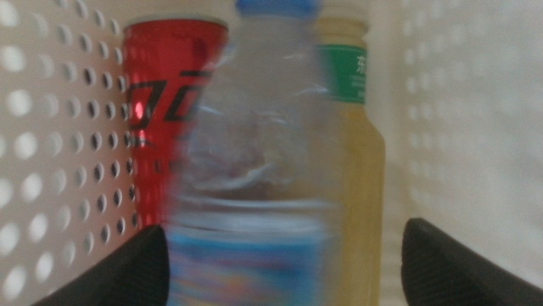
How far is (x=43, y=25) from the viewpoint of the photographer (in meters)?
0.148

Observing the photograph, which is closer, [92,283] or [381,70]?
[92,283]

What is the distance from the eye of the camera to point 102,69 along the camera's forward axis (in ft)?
0.622

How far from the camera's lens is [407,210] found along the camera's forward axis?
245mm

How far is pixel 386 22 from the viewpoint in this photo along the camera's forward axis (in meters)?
0.239

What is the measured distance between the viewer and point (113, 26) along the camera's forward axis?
203 mm

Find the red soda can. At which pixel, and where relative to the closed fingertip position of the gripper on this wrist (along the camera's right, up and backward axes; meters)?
[165, 102], offset (-0.059, 0.058, -0.083)

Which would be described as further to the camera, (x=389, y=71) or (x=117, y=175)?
(x=389, y=71)

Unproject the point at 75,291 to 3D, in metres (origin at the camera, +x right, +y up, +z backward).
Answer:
(-0.041, -0.029, -0.081)

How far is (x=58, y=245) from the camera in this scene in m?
0.147

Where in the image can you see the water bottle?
(250, 171)

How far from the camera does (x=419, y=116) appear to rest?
24.1cm

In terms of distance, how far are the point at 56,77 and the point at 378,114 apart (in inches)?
6.98

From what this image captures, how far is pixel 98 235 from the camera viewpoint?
17.6cm

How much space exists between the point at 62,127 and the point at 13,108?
26 millimetres

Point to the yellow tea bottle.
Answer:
(352,153)

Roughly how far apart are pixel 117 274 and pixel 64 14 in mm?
125

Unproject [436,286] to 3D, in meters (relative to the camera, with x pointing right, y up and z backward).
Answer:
(0.041, -0.033, -0.097)

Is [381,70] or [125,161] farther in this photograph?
[381,70]

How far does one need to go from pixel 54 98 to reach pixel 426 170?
207mm
